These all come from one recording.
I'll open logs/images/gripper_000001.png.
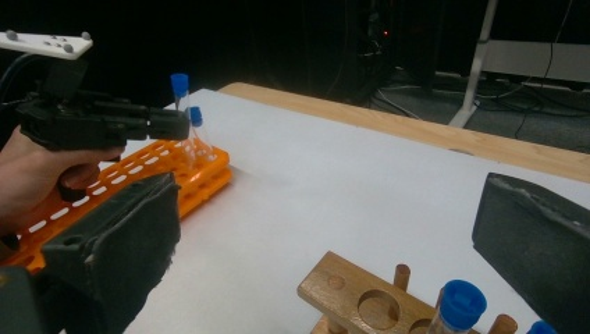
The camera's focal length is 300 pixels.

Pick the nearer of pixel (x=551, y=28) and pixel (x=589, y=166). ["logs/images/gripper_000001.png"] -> pixel (x=589, y=166)
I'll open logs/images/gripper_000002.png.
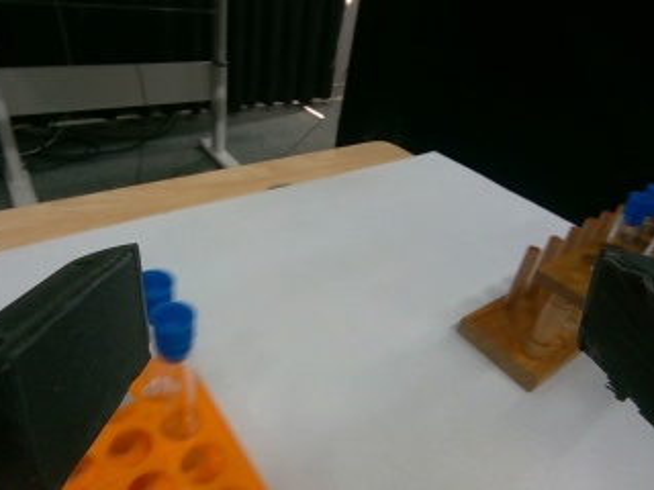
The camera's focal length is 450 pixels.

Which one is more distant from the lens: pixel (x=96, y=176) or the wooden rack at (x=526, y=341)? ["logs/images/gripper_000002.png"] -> pixel (x=96, y=176)
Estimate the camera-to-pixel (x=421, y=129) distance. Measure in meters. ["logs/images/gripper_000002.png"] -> about 1.410 metres
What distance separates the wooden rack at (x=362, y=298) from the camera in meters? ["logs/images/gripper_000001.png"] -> about 0.176 metres
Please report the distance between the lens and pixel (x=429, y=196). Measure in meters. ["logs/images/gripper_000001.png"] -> about 0.346 metres
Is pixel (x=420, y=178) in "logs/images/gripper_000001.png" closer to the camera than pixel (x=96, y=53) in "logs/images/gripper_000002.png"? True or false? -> true
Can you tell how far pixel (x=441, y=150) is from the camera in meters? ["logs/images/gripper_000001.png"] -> about 0.411 metres
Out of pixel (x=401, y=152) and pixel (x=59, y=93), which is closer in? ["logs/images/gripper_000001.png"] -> pixel (x=59, y=93)
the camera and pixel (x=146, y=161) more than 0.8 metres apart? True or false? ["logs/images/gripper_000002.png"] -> true
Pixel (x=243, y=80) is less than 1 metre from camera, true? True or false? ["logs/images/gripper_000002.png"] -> false
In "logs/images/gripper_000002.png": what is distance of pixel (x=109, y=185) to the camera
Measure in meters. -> about 1.611 metres
